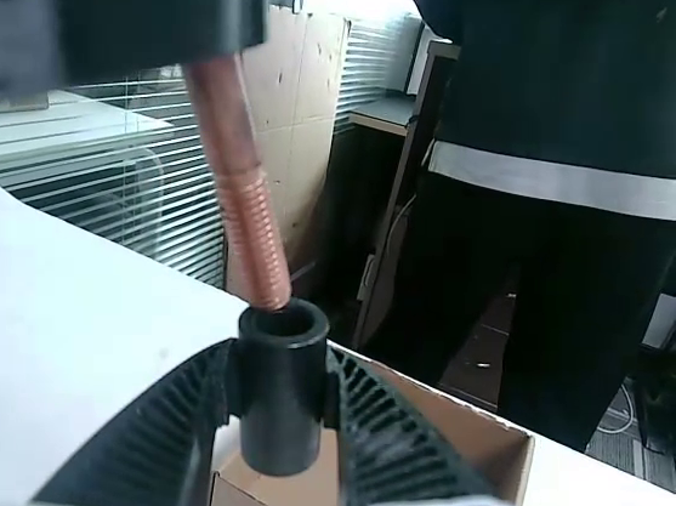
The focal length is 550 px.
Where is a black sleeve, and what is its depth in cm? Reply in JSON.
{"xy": [284, 392], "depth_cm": 12.2}
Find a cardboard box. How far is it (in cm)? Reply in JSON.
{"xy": [479, 435], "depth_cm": 37.5}
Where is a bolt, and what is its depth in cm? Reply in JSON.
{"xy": [249, 204], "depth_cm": 10.0}
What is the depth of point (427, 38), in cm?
174.1
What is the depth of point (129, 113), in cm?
90.8
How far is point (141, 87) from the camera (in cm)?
91.2
